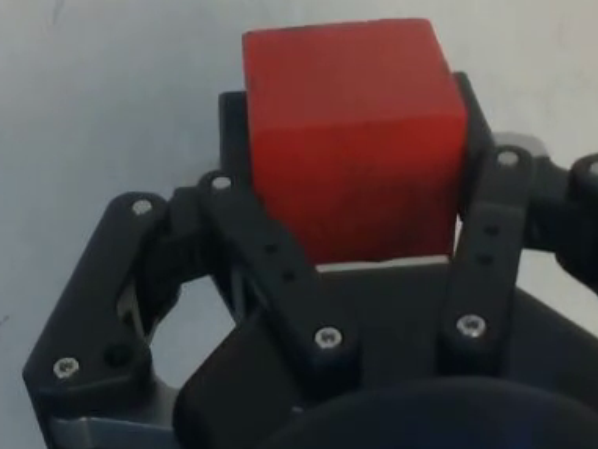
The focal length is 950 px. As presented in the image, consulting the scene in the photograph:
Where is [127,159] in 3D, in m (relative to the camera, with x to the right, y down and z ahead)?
(-0.077, -0.029, 0.427)

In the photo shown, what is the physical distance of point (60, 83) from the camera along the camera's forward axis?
404 mm

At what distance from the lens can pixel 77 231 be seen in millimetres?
447

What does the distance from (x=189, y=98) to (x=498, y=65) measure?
132 mm

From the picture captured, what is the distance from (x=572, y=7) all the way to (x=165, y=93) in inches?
6.73

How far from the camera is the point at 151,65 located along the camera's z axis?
402 mm

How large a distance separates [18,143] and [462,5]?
0.651ft

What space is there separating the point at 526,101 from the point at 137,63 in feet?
0.554

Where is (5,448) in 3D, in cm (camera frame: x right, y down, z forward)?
(-16.6, 12.6, 52.7)

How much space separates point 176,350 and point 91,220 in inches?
3.56

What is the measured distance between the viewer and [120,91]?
1.338 feet

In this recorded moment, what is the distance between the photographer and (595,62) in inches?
16.50

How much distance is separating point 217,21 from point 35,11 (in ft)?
0.242

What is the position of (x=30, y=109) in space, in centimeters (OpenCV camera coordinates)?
(-11.6, -5.0, 40.9)

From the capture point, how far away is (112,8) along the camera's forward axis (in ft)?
1.269

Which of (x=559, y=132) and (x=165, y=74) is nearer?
(x=165, y=74)

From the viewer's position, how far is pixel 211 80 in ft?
1.340

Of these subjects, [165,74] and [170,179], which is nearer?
[165,74]

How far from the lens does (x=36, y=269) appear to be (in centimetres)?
45.8

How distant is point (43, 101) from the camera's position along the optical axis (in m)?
0.408
